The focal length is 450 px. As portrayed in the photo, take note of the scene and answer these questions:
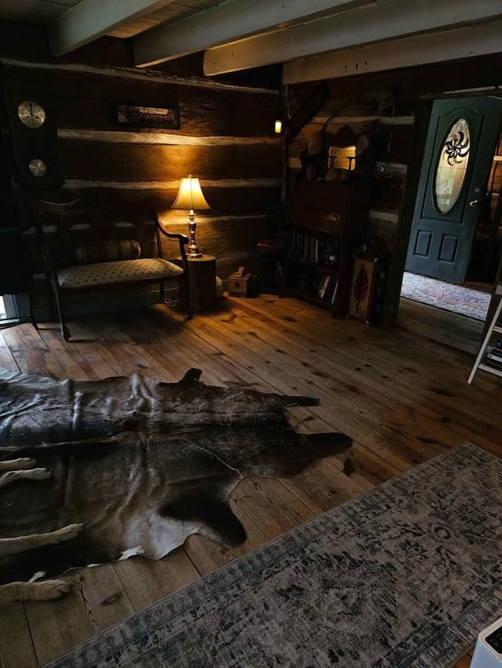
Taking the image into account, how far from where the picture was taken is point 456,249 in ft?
18.2

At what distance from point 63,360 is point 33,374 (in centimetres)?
27

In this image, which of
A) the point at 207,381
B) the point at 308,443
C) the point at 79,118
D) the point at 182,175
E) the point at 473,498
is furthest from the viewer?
the point at 182,175

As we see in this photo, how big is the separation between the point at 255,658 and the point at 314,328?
2.98 m

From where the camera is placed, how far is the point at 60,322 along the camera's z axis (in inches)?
154

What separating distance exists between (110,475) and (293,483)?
0.87 meters

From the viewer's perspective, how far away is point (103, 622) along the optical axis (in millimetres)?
1508

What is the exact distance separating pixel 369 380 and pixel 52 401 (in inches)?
81.9

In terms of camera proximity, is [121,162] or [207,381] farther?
[121,162]

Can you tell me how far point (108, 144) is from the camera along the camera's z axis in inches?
157

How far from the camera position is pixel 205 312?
14.6 feet

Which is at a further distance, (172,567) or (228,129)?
(228,129)

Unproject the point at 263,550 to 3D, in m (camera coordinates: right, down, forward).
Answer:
(0.05, 0.85, 1.78)

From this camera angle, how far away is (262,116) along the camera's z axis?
4746 millimetres

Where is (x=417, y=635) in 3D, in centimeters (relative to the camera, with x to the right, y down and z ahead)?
(54, 98, 147)

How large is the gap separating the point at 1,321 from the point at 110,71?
7.56 ft

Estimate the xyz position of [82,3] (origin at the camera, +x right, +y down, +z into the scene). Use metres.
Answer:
(-1.04, -2.05, 2.82)

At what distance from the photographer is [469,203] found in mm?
5285

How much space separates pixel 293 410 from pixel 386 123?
2.74 metres

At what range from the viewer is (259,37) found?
3.69 metres

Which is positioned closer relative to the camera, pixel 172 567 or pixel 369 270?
pixel 172 567

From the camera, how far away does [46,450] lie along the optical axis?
91.0 inches

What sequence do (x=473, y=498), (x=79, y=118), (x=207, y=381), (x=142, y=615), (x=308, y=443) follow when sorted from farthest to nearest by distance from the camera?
(x=79, y=118), (x=207, y=381), (x=308, y=443), (x=473, y=498), (x=142, y=615)
